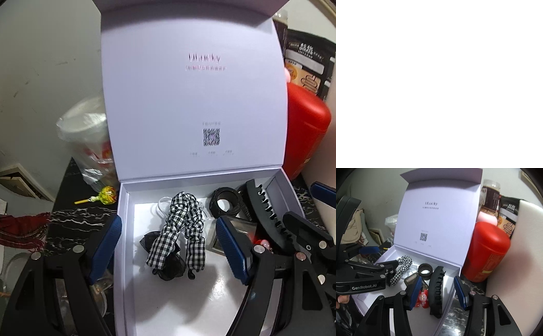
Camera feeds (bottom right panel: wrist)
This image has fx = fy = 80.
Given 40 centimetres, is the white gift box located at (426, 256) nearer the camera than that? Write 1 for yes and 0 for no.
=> 1
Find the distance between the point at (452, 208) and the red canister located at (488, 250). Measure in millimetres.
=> 121
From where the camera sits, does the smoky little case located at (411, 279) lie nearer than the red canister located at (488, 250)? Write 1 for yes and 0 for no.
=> 0
